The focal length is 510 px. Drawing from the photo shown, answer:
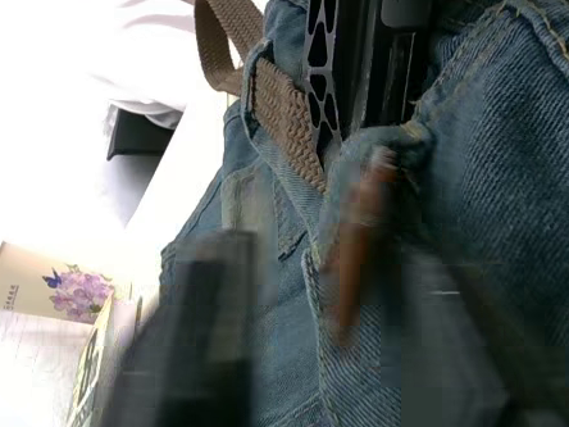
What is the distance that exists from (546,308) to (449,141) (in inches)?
1.56

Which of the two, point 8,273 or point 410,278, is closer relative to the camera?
point 410,278

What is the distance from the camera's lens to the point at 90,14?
779 mm

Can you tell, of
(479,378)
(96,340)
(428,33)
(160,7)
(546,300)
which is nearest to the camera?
(479,378)

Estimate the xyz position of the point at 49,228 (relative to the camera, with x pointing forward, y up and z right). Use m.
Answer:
(0.760, -0.024, -0.362)

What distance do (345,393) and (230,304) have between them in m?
0.051

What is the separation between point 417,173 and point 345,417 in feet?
0.184

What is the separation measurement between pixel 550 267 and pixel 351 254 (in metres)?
0.037

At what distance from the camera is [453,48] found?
137 mm

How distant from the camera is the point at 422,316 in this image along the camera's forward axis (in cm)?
7.2

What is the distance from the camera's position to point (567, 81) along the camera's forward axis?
97 mm

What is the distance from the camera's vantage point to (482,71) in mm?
110

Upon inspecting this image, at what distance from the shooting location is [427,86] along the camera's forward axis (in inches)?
5.77

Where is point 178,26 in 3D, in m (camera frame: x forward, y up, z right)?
(0.770, 0.283, -0.161)

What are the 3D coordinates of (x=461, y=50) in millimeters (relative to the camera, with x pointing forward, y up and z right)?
(114, 36, 40)

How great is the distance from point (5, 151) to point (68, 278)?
1.135 ft

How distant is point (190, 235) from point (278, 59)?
0.237 meters

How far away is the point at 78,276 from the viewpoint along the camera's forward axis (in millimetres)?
610

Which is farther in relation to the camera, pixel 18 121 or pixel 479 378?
pixel 18 121

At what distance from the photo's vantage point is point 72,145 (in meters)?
0.887

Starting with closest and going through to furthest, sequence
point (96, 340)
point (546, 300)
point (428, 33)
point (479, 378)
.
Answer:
point (479, 378) → point (546, 300) → point (428, 33) → point (96, 340)

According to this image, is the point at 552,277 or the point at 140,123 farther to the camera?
the point at 140,123

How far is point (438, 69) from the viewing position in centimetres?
14.4
